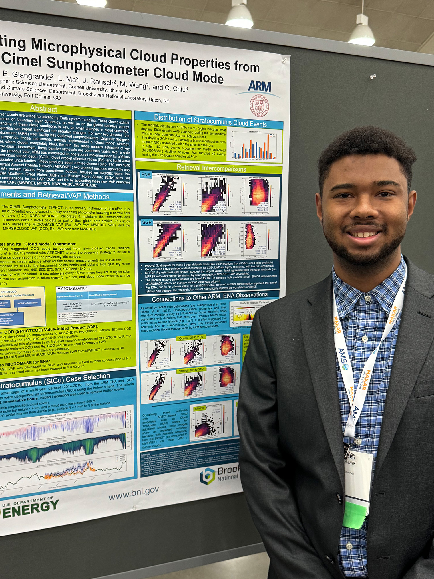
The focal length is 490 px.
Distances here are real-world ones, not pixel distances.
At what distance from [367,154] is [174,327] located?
0.70 metres

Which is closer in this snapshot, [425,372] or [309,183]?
[425,372]

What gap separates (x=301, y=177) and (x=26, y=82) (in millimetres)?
823

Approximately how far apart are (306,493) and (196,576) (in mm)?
1809

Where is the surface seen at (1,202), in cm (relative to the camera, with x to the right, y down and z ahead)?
(-55, -22, 126)

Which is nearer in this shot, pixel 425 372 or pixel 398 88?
pixel 425 372

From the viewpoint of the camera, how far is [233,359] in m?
1.53

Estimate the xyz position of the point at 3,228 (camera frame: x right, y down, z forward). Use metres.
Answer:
(-0.55, -0.16, 1.26)

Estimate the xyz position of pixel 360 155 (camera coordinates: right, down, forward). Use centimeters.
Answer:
(33, -31, 118)

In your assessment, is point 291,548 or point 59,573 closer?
point 291,548

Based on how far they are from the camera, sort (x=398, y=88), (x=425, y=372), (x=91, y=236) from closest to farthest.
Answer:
(x=425, y=372), (x=91, y=236), (x=398, y=88)

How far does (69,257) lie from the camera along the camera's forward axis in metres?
1.33

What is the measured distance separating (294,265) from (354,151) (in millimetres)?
484

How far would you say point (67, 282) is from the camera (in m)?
1.33

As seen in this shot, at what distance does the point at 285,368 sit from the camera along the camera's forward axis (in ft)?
4.01

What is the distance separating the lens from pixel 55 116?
1.29 metres

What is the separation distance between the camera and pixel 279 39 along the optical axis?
149 cm

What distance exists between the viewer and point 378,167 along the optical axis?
1.17 m

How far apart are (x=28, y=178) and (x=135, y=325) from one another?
1.59 ft

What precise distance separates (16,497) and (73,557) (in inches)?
10.1

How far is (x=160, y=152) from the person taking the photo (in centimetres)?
140

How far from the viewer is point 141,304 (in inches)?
55.6

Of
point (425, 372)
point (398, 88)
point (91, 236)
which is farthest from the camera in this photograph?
point (398, 88)
